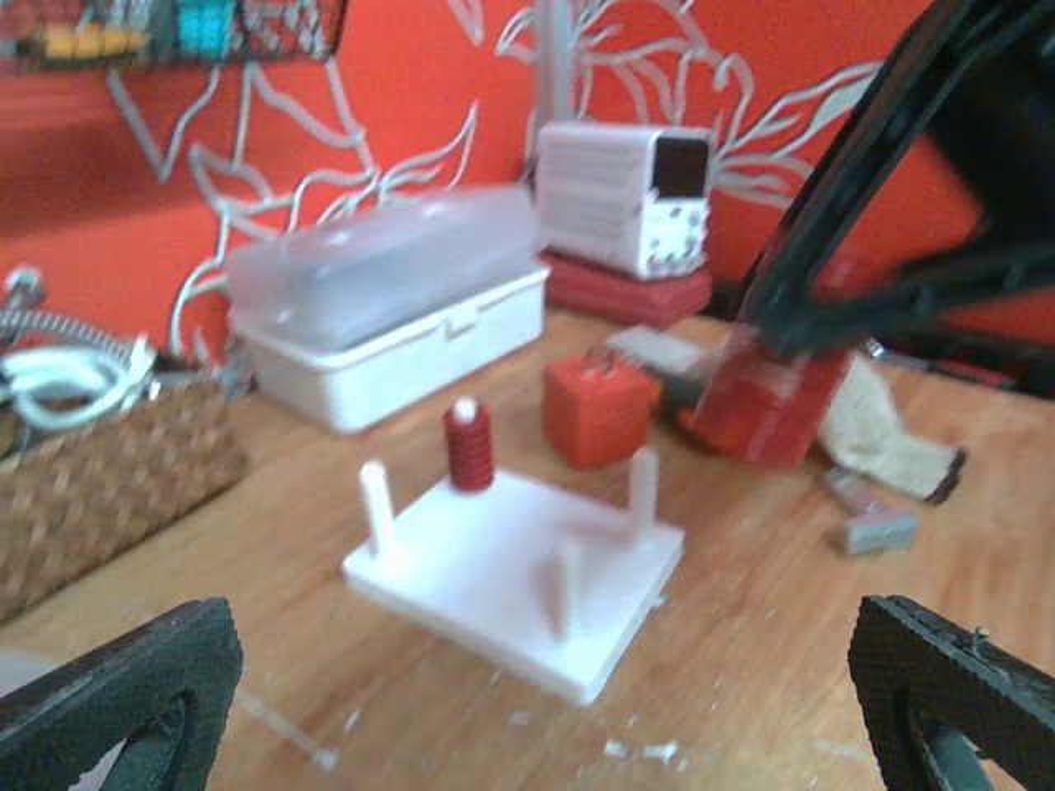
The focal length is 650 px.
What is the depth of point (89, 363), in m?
0.413
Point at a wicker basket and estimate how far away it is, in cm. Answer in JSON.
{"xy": [104, 485], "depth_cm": 36.8}
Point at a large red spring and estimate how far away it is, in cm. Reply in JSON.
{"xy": [467, 421], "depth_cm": 39.1}
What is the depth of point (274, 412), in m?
0.549
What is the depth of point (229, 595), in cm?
36.3
